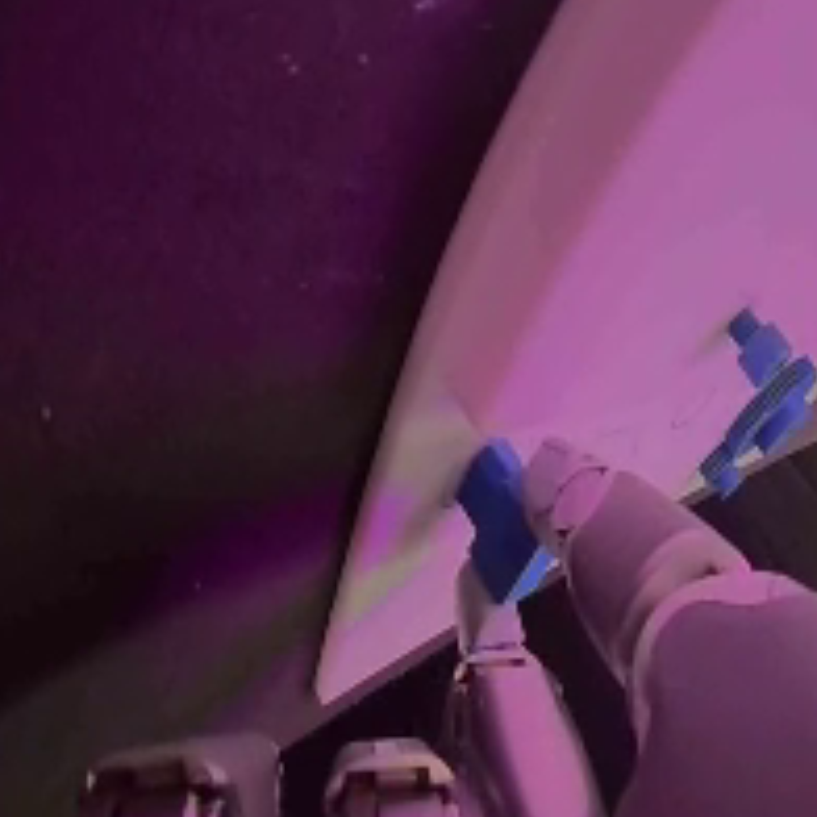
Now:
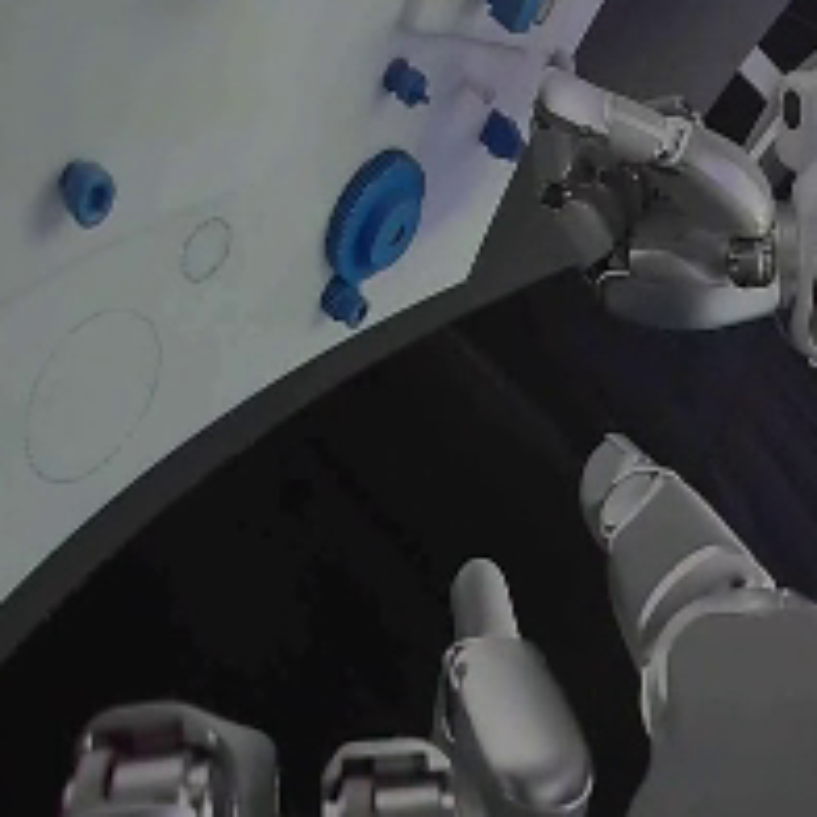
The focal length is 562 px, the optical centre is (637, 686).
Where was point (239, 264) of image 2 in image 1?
[695, 423]
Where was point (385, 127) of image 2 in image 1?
[813, 339]
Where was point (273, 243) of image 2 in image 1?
[717, 412]
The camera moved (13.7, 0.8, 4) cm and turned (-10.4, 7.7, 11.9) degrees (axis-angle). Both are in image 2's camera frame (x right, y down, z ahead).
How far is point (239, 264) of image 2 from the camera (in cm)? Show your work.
Same point in image 1: (695, 423)
Lens distortion: too large to triangulate
Depth by eye ≈ 17.4 cm
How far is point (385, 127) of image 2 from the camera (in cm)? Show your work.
Same point in image 1: (813, 339)
Lens distortion: too large to triangulate
Depth by eye ≈ 19.4 cm
